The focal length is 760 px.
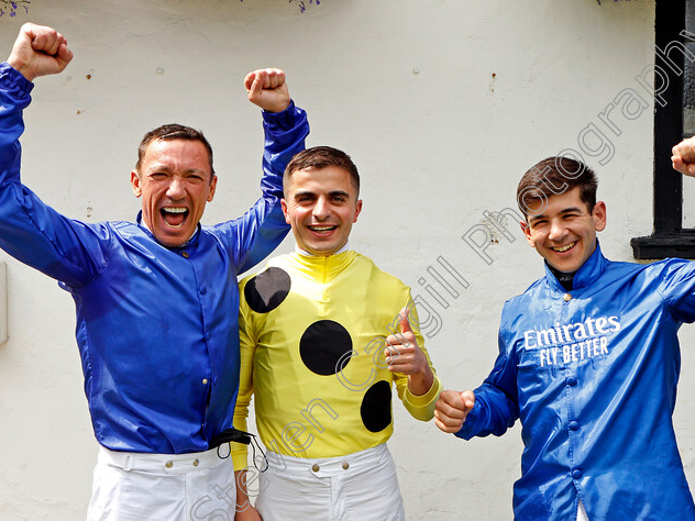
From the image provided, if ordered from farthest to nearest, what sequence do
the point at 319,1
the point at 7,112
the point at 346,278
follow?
the point at 319,1 → the point at 346,278 → the point at 7,112

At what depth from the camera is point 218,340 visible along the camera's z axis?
2.50 metres

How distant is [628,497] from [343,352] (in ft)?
3.21

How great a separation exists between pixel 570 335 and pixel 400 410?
66.6 inches

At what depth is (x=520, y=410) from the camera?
253 cm

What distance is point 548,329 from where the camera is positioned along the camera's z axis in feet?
8.07

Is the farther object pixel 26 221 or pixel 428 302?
pixel 428 302

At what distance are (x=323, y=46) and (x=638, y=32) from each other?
1.61 metres

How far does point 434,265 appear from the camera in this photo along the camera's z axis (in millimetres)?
3938

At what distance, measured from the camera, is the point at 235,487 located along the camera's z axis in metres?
2.62

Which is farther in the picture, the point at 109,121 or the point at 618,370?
the point at 109,121

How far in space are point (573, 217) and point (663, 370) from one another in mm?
551

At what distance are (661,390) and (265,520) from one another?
1.35 meters

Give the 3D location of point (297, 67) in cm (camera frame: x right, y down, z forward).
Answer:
(-26, -99, 392)

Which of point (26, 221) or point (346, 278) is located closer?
point (26, 221)

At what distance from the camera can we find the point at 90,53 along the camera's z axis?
3.92 metres

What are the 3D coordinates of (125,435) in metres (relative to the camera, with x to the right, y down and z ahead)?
(-0.70, 0.55, 2.42)

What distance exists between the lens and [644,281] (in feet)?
7.89

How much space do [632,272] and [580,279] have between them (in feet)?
0.55

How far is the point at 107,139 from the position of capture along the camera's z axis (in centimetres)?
393

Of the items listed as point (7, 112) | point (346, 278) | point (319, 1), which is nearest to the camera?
point (7, 112)

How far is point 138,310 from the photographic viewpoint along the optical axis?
243cm

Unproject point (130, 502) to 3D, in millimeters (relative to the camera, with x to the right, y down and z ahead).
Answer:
(-676, 754, 2382)
